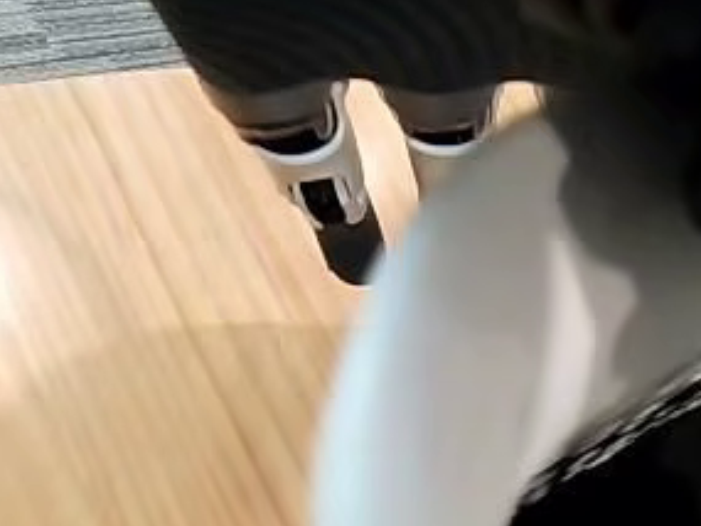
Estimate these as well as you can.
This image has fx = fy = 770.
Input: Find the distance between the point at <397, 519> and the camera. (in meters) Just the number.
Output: 0.10
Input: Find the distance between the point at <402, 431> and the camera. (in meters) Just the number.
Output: 0.09
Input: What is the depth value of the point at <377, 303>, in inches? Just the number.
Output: 4
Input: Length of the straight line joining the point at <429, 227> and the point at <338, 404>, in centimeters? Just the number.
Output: 2
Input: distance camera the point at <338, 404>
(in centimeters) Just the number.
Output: 9
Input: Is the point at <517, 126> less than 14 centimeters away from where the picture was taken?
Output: yes
